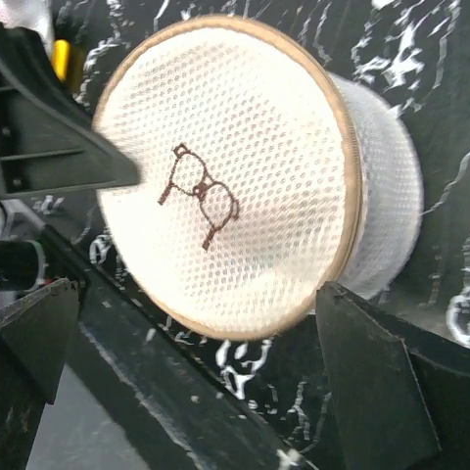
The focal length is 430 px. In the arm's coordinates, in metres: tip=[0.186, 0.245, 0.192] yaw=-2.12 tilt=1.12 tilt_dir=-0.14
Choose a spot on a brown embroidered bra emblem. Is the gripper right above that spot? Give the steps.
Brown embroidered bra emblem: pixel (205, 186)
Going straight down, the gripper lands at: (288, 287)
Error right in the image ≈ -0.045 m
Error up in the image ≈ 0.054 m
Image right, in the arm's axes = (cos(yaw), sin(yaw)) = (cos(-2.12), sin(-2.12)) = (-0.522, -0.853)
Image up, in the arm's axes = (-sin(yaw), cos(yaw)) = (0.853, -0.522)
Move = error right * image right + error up * image up = -0.045 * (-0.522, -0.853) + 0.054 * (0.853, -0.522) = (0.070, 0.010) m
New position = tip + move = (0.186, 0.245) + (0.070, 0.010) = (0.256, 0.255) m
Distance to move = sqrt(0.070^2 + 0.010^2) = 0.071 m
Lined up (within 0.02 m)? 0.071 >= 0.02, so no
